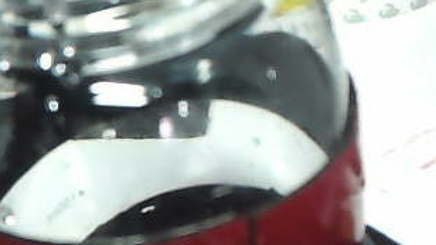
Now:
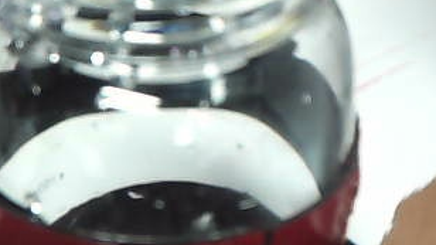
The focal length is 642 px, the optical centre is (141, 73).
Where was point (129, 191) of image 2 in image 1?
moved
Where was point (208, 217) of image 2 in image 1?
moved
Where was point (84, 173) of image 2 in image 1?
moved
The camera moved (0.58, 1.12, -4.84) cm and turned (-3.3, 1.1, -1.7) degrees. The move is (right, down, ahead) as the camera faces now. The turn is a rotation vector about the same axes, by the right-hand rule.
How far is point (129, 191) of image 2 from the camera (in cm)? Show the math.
Same point in image 1: it moved, so can't triangulate
Estimated depth ≈ 7.4 cm
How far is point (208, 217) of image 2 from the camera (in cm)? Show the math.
Same point in image 1: it moved, so can't triangulate
Estimated depth ≈ 7.3 cm
